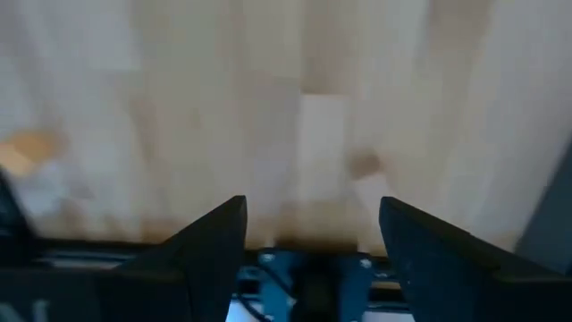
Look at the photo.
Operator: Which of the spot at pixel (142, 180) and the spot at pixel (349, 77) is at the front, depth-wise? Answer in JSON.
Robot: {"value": "spot at pixel (349, 77)"}
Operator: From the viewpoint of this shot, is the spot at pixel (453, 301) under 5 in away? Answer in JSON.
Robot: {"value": true}
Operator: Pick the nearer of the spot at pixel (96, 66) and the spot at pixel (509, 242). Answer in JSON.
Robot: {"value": "spot at pixel (96, 66)"}
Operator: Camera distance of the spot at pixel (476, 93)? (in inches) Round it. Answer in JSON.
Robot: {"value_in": 10}
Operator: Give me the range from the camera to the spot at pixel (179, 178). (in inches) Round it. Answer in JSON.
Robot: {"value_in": 12}
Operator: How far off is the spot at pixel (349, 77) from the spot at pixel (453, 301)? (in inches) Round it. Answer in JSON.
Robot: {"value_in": 8}
